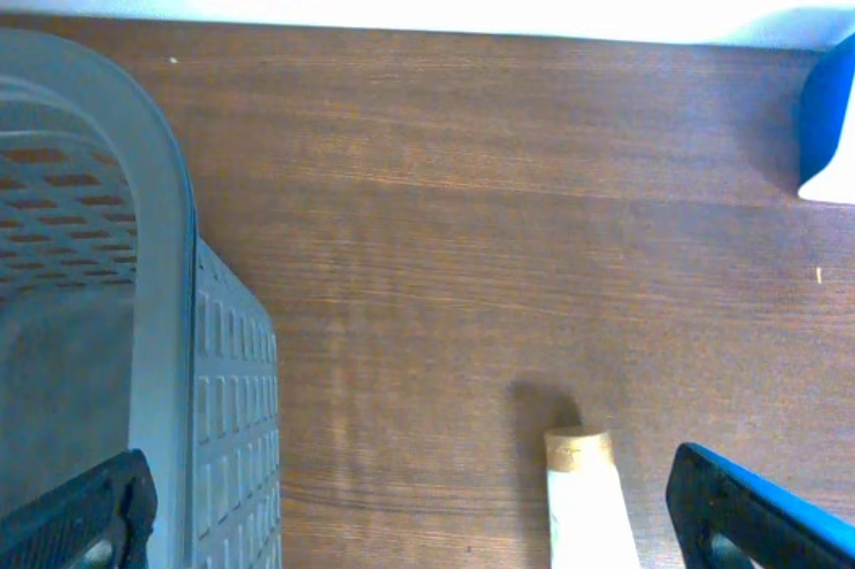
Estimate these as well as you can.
1. How far does the grey plastic basket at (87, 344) sit from the gripper fingertips?
(A) 216 millimeters
(B) 430 millimeters
(B)
